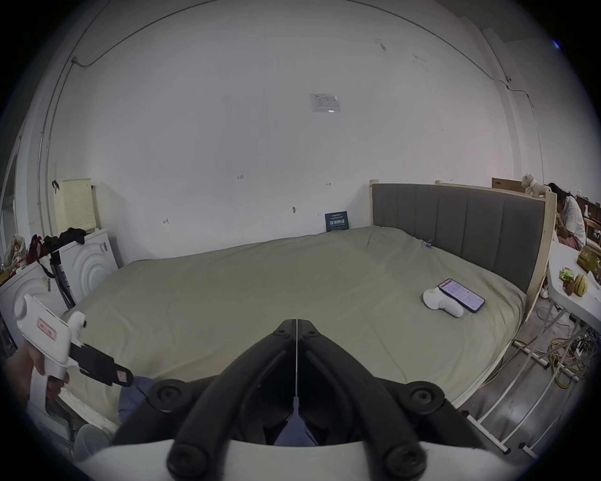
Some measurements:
<question>closest to cam between the point at 408,187 and the point at 169,333? Answer in a sentence.</question>
<answer>The point at 169,333 is the nearer one.</answer>
<question>which of the bare white wall seen at 224,128 and the grey padded headboard seen at 457,226 does the camera see from farther away
Answer in a sentence.</question>
<answer>The bare white wall sits farther back.</answer>
<question>Is the point at 290,85 or the point at 394,338 the nearer one? Tell me briefly.</question>
<answer>Should be the point at 394,338.</answer>
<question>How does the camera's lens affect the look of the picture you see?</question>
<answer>The wide-angle fisheye lens bends straight lines and leaves the corners dark.</answer>
<question>Which one is deeper in the image, the point at 397,132 or the bed seen at 290,295? Answer in a sentence.</question>
<answer>The point at 397,132 is the more distant one.</answer>
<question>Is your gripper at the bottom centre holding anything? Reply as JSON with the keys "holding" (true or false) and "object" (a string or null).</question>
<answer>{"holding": false, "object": null}</answer>
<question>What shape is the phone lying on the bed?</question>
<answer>Rectangular with rounded corners</answer>
